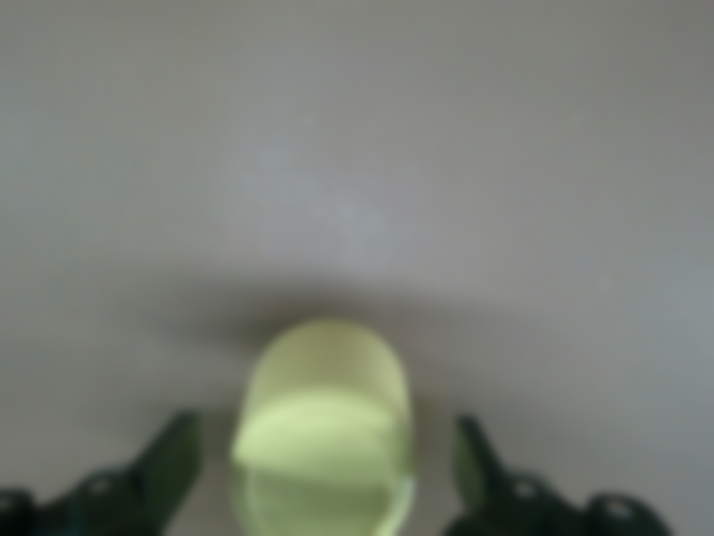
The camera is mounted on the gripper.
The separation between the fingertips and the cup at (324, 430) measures 4.1 cm.
